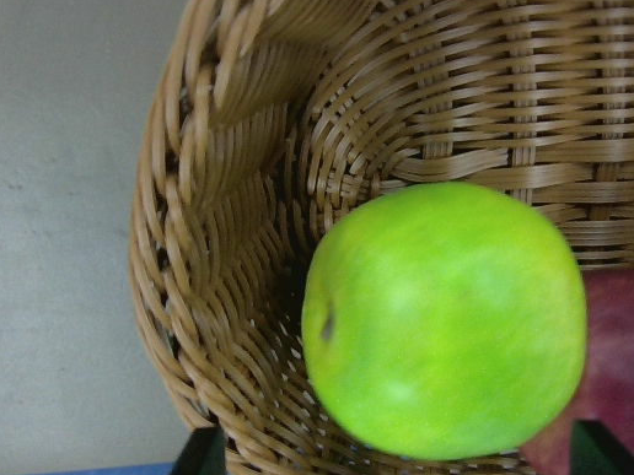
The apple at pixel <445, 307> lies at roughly one hundred forty-two millimetres from the camera.
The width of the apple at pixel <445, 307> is seventy-eight millimetres.
